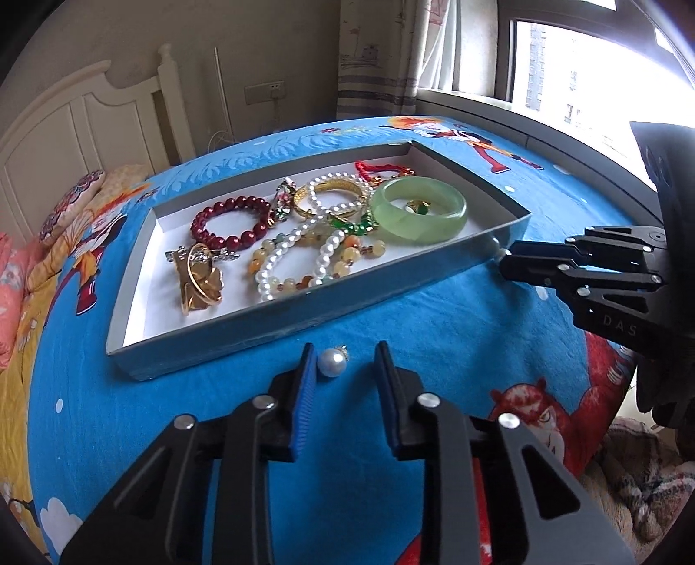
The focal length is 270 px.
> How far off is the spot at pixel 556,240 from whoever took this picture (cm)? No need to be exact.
19 cm
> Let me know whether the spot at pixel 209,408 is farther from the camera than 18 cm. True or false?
False
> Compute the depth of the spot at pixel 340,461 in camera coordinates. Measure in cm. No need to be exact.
10 cm
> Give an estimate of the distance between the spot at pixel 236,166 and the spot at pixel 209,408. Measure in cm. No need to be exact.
33 cm
